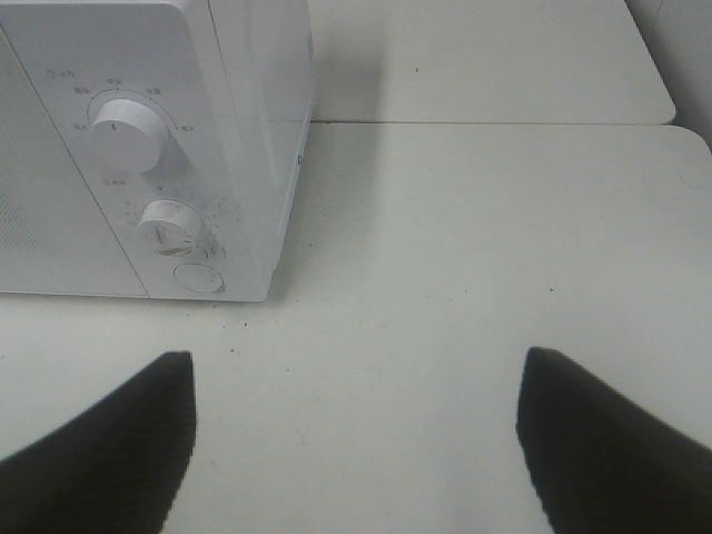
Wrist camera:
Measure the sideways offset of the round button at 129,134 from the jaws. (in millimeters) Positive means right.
-112

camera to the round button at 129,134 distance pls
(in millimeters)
287

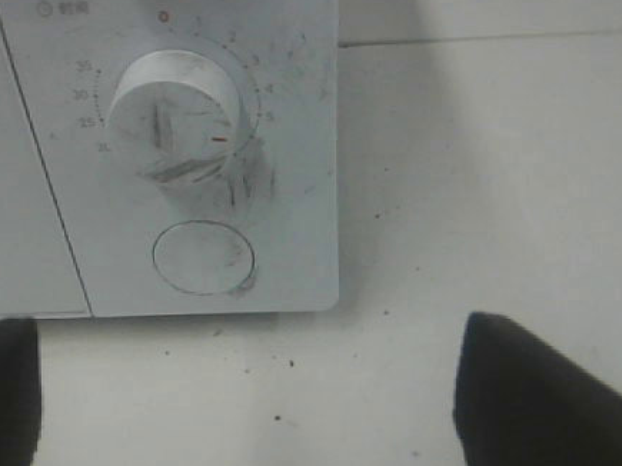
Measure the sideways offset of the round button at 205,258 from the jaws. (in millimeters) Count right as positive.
-12

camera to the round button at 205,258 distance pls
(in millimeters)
248

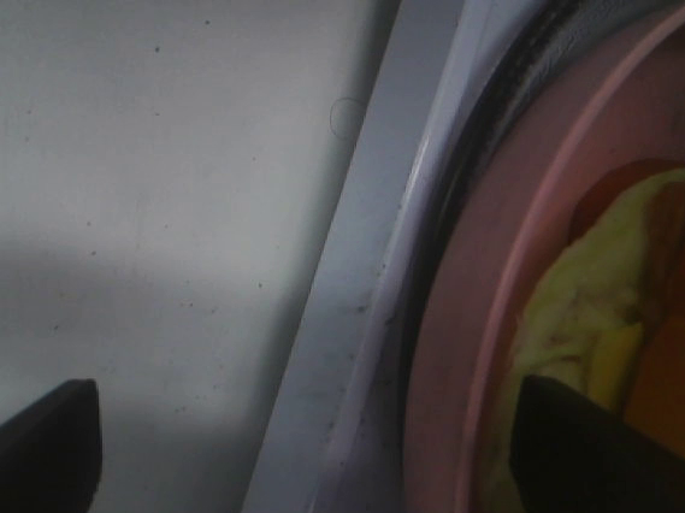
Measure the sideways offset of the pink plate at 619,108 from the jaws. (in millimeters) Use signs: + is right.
84

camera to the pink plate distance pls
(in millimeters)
162

